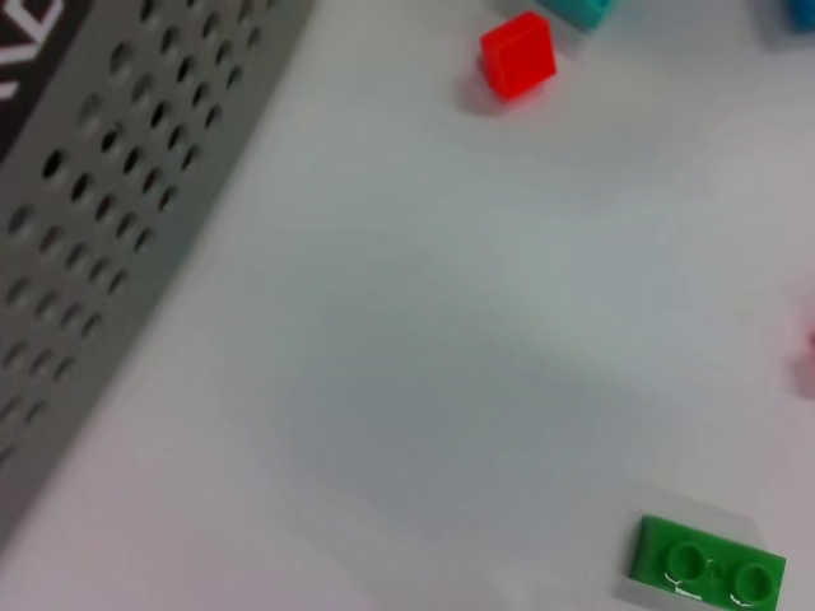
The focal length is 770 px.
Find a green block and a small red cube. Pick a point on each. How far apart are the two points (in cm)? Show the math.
Green block: at (683, 560), depth ≈ 18.1 cm
Small red cube: at (518, 51), depth ≈ 20.2 cm
Offset in the image plane ≈ 13.0 cm
Depth offset = 20.2 - 18.1 = 2.1 cm
Straight-line distance = sqrt(offset in the image plane^2 + depth offset^2) = sqrt(13.0^2 + 2.1^2) = 13.2 cm
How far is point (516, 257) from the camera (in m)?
0.204
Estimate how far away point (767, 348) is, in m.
0.200
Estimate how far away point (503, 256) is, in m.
0.204
